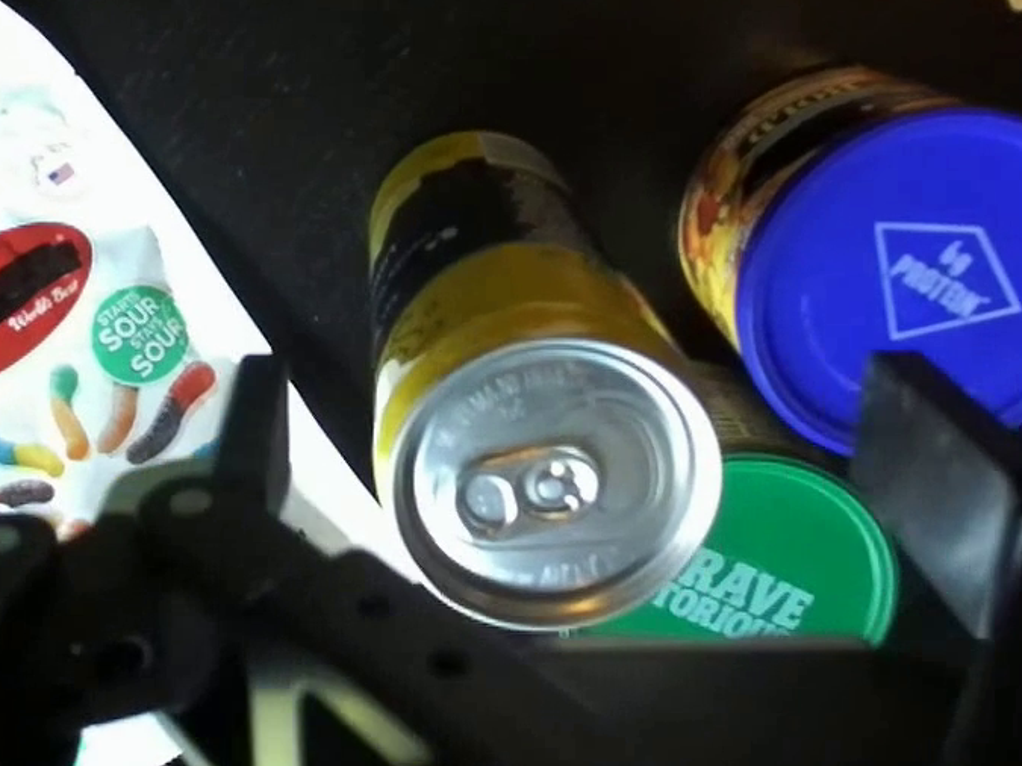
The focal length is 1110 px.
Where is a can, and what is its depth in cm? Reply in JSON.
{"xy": [900, 224], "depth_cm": 24.9}
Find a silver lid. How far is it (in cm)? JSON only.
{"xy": [556, 479], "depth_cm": 18.9}
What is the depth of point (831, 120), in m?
0.260
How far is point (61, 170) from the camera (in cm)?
30.6
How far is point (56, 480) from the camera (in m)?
0.324
